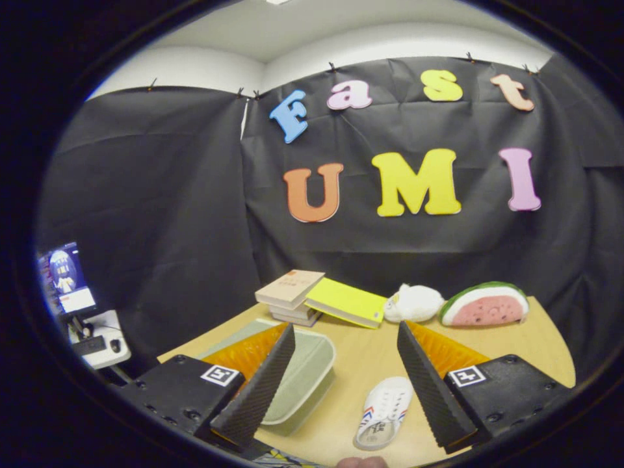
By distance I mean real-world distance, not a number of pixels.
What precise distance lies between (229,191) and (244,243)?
1.138ft

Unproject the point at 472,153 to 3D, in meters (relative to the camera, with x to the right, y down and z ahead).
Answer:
(0.581, -0.362, 0.558)

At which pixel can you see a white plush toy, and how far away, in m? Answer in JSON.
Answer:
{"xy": [413, 303], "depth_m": 0.534}

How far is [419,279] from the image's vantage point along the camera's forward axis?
0.755 meters

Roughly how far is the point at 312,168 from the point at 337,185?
16.5 centimetres

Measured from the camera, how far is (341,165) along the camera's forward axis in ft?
2.801

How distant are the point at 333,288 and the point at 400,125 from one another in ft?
2.524

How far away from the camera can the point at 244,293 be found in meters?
1.124

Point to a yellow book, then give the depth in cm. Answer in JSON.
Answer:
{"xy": [347, 302], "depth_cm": 62.2}

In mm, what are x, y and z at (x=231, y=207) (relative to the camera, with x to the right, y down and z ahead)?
(-457, -168, 1111)

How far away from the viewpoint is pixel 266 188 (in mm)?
1079

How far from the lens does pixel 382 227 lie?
807mm

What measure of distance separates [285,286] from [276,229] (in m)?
0.453

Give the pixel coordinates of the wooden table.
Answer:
[532,338]

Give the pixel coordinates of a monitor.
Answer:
[65,278]

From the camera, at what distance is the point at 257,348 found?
10.7cm

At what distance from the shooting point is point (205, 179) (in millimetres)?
994

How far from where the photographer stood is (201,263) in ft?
3.176

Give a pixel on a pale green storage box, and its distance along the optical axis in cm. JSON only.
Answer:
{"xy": [308, 370], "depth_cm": 28.5}

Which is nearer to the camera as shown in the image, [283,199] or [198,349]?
[198,349]

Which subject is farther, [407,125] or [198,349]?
[407,125]

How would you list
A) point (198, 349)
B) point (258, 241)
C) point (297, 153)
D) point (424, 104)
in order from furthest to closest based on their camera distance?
point (258, 241) > point (297, 153) > point (424, 104) > point (198, 349)

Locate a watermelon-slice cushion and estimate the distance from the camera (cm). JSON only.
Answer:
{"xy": [485, 304], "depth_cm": 39.2}
